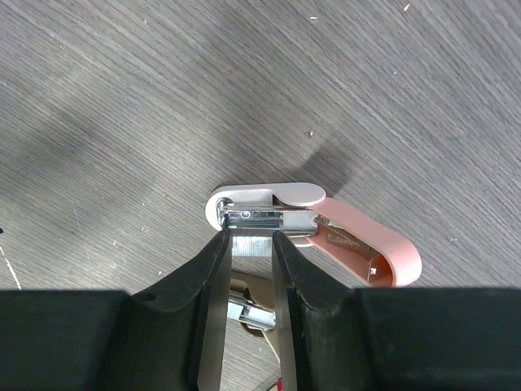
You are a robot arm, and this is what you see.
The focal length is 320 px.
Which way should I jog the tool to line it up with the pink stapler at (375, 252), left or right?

Right

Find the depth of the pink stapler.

Around 0.142 m

